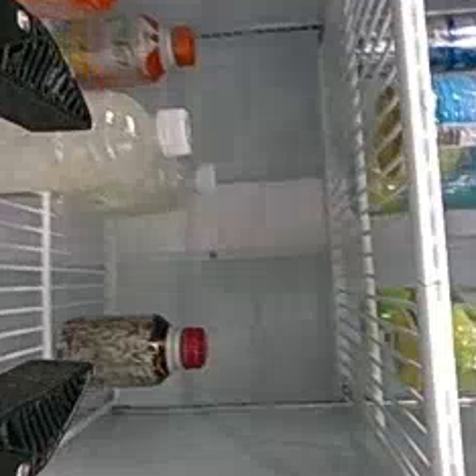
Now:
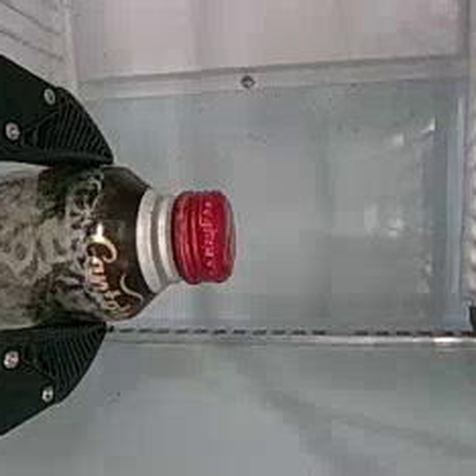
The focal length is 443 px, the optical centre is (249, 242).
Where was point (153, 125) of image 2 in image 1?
[159, 280]
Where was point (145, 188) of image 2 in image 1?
[170, 324]
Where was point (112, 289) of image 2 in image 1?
[154, 366]
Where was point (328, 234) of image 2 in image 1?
[262, 344]
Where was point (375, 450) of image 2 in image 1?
[273, 449]
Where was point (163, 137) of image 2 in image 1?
[165, 287]
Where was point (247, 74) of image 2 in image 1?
[213, 252]
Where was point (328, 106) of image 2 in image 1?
[259, 271]
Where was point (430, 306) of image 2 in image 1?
[319, 385]
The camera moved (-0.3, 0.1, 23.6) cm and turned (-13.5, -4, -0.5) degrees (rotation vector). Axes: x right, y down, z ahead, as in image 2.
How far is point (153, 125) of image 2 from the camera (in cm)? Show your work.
In image 1: (159, 280)
Lens distortion: small
Without the rotation = (159, 280) rotated by (13.5, 4, 0.5) degrees = (190, 174)
Disparity in y = 174 - 125 = 49 px
Pixels from centre = 174 - 242 = -68 px
Depth = (focal length * move down - pixels from centre * move ahead) / disparity = (443 * 0.1 - (-68) * 23.6) / 49 = (44.3 - (-1604.8)) / 49 = 1649.1 / 49 = 33.7 cm
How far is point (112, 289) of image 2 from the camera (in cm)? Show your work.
In image 1: (154, 366)
Lens distortion: small
Without the rotation = (154, 366) rotated by (13.5, 4, 0.5) degrees = (188, 257)
Disparity in x = 188 - 112 = 76 px
Pixels from centre = 188 - 249 = -61 px
Depth = (focal length * move right - pixels from centre * move ahead) / disparity = (443 * (-0.3) - (-61) * 23.6) / 76 = (-132.9 - (-1439.6)) / 76 = 1306.7 / 76 = 17.2 cm
